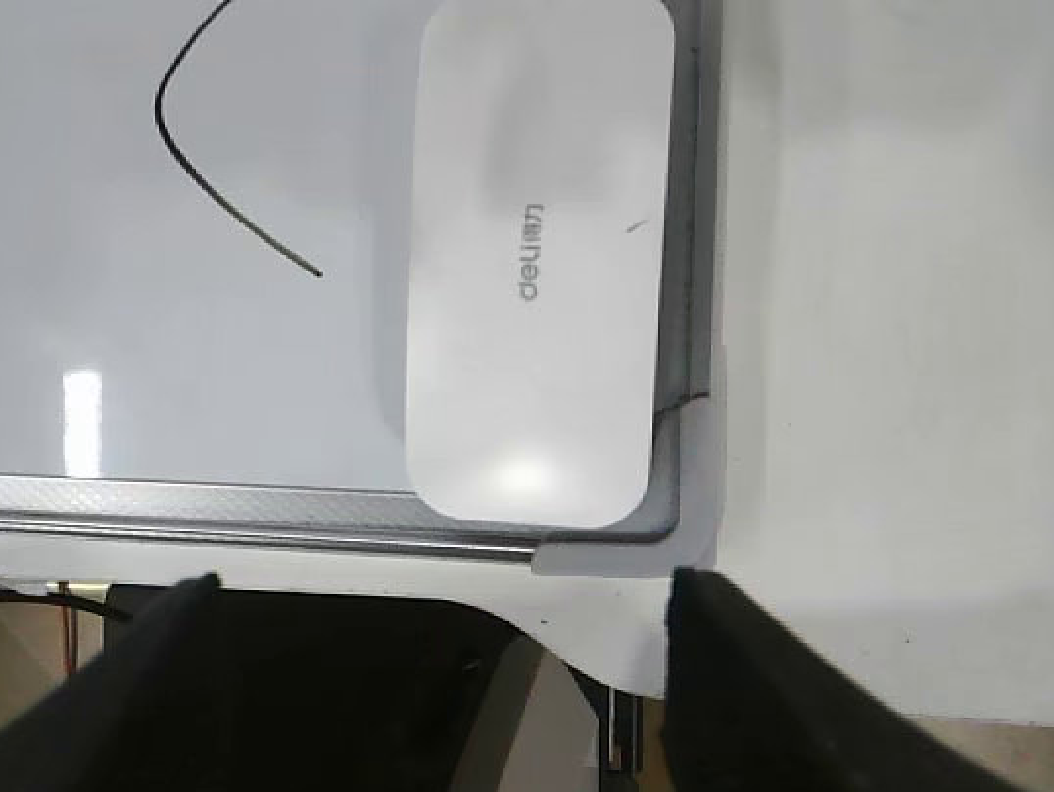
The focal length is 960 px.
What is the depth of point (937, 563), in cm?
25.6
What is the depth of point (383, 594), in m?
0.284
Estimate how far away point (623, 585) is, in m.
0.274
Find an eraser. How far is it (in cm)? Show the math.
Position in the image: (543, 255)
Endpoints: (413, 254), (661, 267)
Span in the image = √((661 − 413)² + (267 − 254)²) = 248 px
True span ≈ 5.9 cm
Distance = focal length × true span / span in the image = 960 × 5.9 / 248 = 22.8 cm
